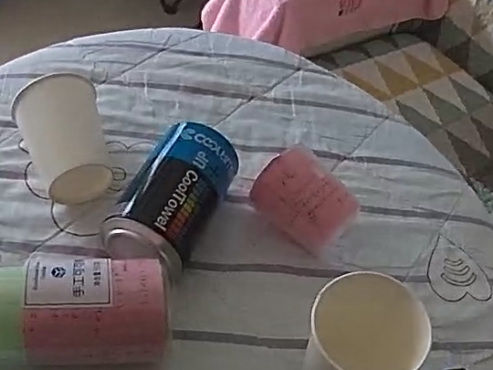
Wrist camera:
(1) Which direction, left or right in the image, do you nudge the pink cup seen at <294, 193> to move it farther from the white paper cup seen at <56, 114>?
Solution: right
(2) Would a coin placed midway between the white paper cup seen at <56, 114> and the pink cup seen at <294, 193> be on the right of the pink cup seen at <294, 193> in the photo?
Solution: no
